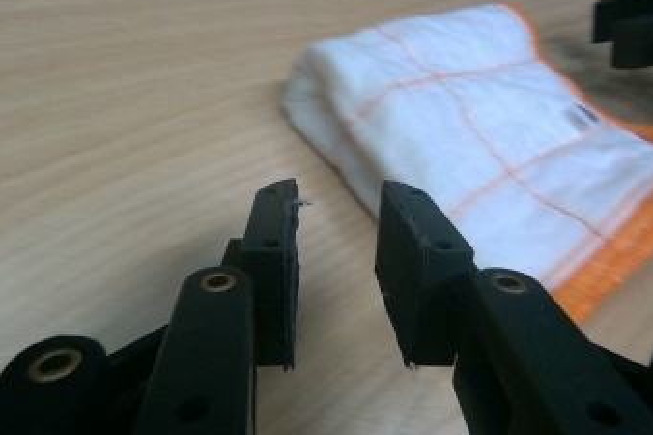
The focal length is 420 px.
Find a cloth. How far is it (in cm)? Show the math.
Location: (487, 124)
Edges: (336, 36), (649, 256)
Size in the image = sqrt((649 - 336)**2 + (256 - 36)**2) = 383 px
Physical size ~ 13.0 cm
Distance from the camera = focal length * physical size / size in the image = 420 * 13.0 / 383 = 14.3 cm
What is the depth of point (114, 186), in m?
0.130
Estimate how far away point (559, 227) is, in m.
0.136
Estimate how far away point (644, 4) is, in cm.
23.0
